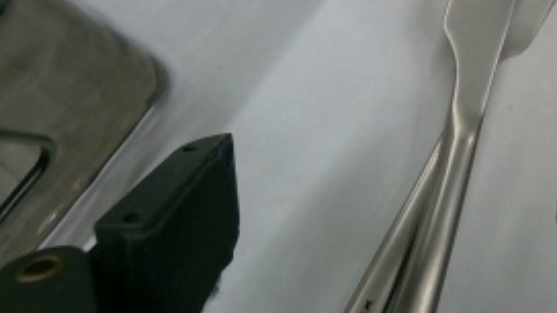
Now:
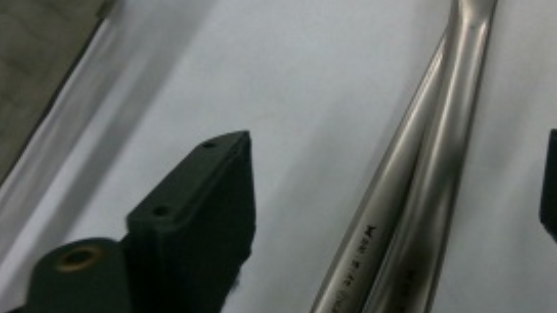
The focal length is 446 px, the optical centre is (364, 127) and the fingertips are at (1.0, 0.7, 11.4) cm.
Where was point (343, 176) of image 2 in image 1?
[346, 255]
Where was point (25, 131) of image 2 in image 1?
[69, 200]
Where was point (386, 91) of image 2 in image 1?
[387, 184]
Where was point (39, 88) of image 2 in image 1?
[90, 164]
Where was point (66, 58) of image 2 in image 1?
[115, 137]
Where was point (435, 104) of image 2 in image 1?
[429, 200]
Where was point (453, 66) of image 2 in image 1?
[445, 171]
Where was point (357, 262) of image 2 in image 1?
out of view
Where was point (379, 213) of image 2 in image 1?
[377, 288]
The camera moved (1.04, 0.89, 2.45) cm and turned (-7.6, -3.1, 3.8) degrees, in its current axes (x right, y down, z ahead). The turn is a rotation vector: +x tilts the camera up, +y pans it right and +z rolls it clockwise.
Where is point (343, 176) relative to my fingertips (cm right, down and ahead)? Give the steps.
Match in image 1: (346, 255)
Lens distortion: small
Corrected for the turn = (346, 255) rotated by (7.6, 3.1, -3.8) degrees = (377, 193)
Parallax in x = 377 − 343 = 34 px
Pixels from centre = 377 − 364 = 13 px
Depth = (focal length × move right − pixels from centre × move ahead) ÷ parallax = (446 × 1.04 − 13 × 2.45) ÷ 34 = (463.84 − 31.85) ÷ 34 = 431.99 ÷ 34 = 12.7 cm
Right of the camera = (x − centre x) × depth ÷ focal length = (343 − 364) × 12.7 ÷ 446 = -0.6 cm
Down from the camera = (y − centre y) × depth ÷ focal length = (176 − 127) × 12.7 ÷ 446 = 1.4 cm
From the fingertips = (right, down, depth) − fingertips = (-0.6, 1.4, 12.7) − (1.0, 0.7, 11.4) = (-1.6, 0.7, 1.3) cm
If I closed now, would that point be between the fingertips? maybe
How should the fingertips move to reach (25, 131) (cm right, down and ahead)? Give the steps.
Match in image 1: (69, 200)
Lens distortion: small
Corrected for the turn = (69, 200) rotated by (7.6, 3.1, -3.8) degrees = (110, 156)
Parallax in x = 110 − 25 = 85 px
Pixels from centre = 110 − 364 = -254 px
Depth = (focal length × move right − pixels from centre × move ahead) ÷ parallax = (446 × 1.04 − (-254) × 2.45) ÷ 85 = (463.84 − (-622.3)) ÷ 85 = 1086.14 ÷ 85 = 12.8 cm
Right of the camera = (x − centre x) × depth ÷ focal length = (25 − 364) × 12.8 ÷ 446 = -9.7 cm
Down from the camera = (y − centre y) × depth ÷ focal length = (131 − 127) × 12.8 ÷ 446 = 0.1 cm
From the fingertips = (right, down, depth) − fingertips = (-9.7, 0.1, 12.8) − (1.0, 0.7, 11.4) = (-10.7, -0.6, 1.4) cm
If I closed now, would that point be between the fingertips? no
